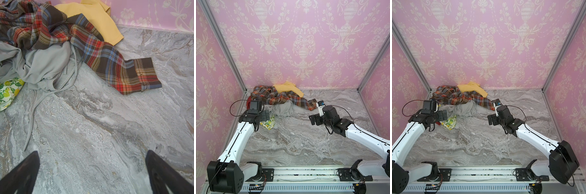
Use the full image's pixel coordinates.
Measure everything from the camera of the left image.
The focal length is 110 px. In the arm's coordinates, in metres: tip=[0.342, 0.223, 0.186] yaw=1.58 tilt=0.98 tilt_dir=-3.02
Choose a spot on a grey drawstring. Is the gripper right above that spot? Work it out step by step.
Grey drawstring: pixel (32, 117)
Where the gripper would land: (103, 157)
Offset right in the picture ≈ -0.197 m
Offset up in the picture ≈ 0.096 m
Picture right, in the arm's axes = (cos(yaw), sin(yaw)) = (cos(1.58), sin(1.58)) = (-0.009, 1.000)
Picture up, in the arm's axes = (-sin(yaw), cos(yaw)) = (-1.000, -0.009)
Move = offset right · picture right + offset up · picture up = -0.197 · (-0.009, 1.000) + 0.096 · (-1.000, -0.009) = (-0.094, -0.198) m
Goal = tip + move = (0.342, 0.223) + (-0.094, -0.198) = (0.248, 0.025) m
Distance to move = √((-0.094)² + (-0.198)²) = 0.219 m
Lined up (within 0.02 m)? 0.219 ≥ 0.02, so no
